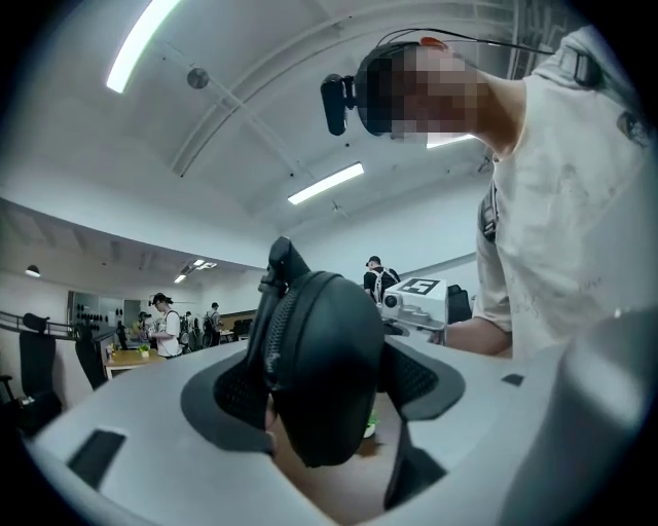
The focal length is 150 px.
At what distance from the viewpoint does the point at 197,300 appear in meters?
5.123

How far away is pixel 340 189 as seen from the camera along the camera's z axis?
2.877 meters

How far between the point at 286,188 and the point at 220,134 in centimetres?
146.1

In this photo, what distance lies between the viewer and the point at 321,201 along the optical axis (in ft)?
10.249

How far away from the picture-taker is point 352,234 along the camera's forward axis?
3.346 metres

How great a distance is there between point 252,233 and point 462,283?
4218 millimetres

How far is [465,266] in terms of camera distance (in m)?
2.365

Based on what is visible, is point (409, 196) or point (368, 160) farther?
point (409, 196)

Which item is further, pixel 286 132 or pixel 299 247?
pixel 299 247

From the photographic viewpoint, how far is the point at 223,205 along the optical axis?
7.978 feet

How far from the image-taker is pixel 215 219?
224.8 cm

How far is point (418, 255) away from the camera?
8.992 feet

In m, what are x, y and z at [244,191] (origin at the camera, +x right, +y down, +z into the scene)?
(-1.572, -1.345, 2.583)

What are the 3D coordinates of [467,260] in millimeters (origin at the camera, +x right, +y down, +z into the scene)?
(2636, -41, 2350)

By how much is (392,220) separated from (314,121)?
7.486 feet

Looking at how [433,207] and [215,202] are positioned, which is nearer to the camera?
[215,202]

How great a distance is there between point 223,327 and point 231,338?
2.295 feet

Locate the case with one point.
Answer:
[329, 376]
